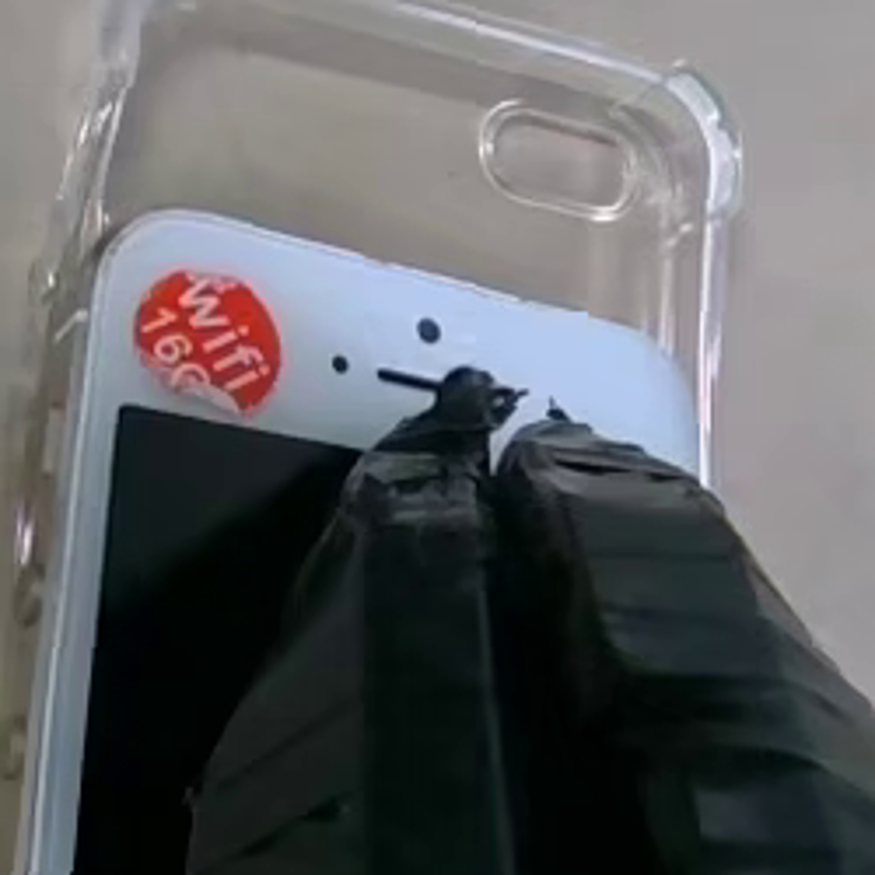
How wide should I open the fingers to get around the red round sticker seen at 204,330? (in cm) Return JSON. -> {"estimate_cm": 1.1}
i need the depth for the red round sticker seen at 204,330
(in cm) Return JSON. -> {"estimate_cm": 9.9}
